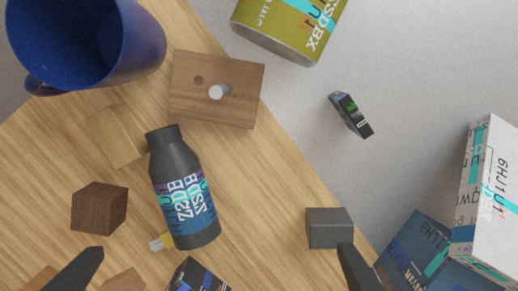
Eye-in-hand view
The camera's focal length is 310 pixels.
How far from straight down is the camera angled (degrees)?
13 degrees
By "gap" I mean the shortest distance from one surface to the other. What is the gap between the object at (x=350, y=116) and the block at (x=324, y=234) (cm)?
8 cm
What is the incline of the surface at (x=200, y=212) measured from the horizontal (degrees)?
42 degrees
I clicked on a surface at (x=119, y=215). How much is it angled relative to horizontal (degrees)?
90 degrees
